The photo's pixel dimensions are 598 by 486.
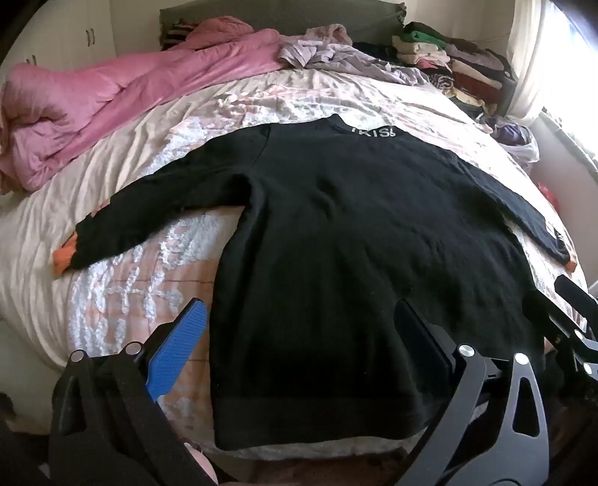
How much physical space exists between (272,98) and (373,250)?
439mm

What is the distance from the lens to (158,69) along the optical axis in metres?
0.57

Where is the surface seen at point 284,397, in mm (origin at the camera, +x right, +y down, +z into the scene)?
(-10, 119, 143)

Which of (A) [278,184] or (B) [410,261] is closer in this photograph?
(B) [410,261]

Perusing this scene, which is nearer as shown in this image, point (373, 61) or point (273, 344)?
point (273, 344)

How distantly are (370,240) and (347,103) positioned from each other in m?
0.43

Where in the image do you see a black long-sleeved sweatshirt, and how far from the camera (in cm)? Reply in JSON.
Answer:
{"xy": [336, 243], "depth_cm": 22.1}

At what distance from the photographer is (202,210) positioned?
257mm

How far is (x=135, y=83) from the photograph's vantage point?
1.692 ft

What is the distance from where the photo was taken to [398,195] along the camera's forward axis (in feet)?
0.92

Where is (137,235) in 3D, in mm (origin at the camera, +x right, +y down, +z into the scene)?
(-190, -3, 225)

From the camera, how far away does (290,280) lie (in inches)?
7.68

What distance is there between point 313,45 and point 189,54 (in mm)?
556

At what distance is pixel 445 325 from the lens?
182 mm

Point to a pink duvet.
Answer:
(93, 108)

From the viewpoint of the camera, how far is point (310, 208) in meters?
0.25

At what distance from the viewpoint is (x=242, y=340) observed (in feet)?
0.54

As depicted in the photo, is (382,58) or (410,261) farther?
(382,58)

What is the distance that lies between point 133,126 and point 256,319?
67.2 centimetres
